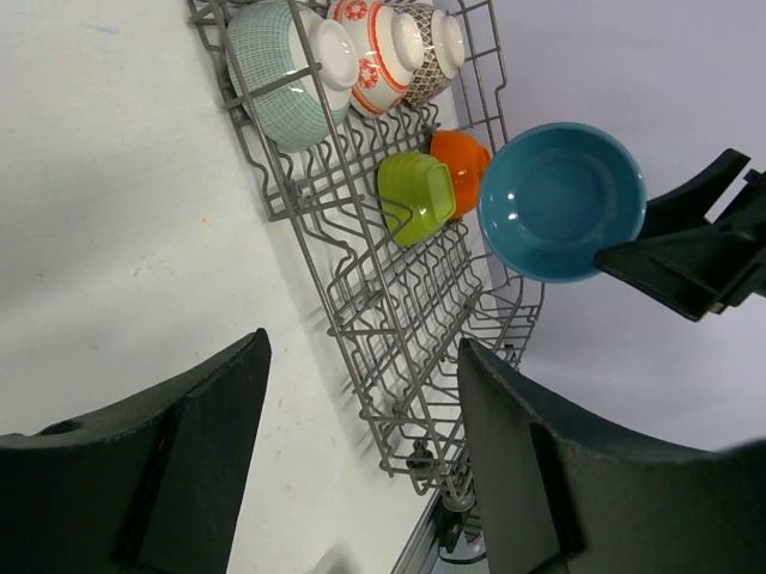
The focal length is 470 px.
Compared with the jaws, the blue bowl seen at column 563, row 197 is off to the right.
The separation between the fingertips and the green bowl seen at column 413, row 179 measures 36.0 centimeters.
Measured along the approach axis, the fingertips are short of the teal bowl seen at column 261, row 30 by 25.8 centimeters.
The gripper's remaining advance to be level with the blue bowl seen at column 563, row 197 is 20.2 centimeters.
The teal bowl seen at column 261, row 30 is positioned to the gripper's left.
